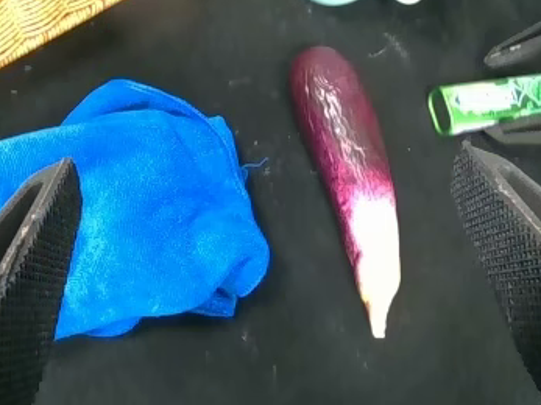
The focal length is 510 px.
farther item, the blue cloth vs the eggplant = The eggplant.
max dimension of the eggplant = 6 inches.
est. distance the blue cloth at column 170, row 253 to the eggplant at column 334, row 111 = 5 inches.
